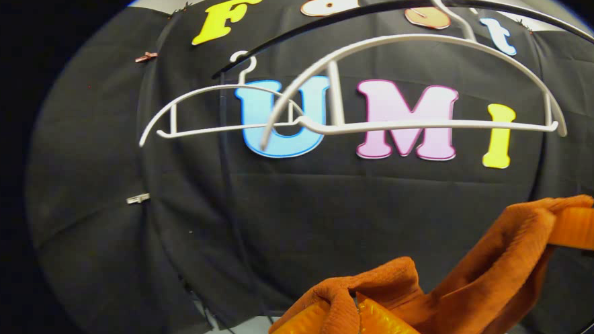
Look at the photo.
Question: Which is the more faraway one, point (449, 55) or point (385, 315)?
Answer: point (449, 55)

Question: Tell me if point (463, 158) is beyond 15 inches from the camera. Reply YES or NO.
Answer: YES

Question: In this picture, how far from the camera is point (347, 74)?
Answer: 25.2 inches

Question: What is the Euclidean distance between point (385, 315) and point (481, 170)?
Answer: 31.9 inches

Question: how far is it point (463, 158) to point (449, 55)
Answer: 18.5 inches

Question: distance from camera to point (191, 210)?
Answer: 32.4 inches

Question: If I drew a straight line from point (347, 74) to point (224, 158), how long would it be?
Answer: 18.8 inches

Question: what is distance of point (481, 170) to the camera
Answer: 22.9 inches

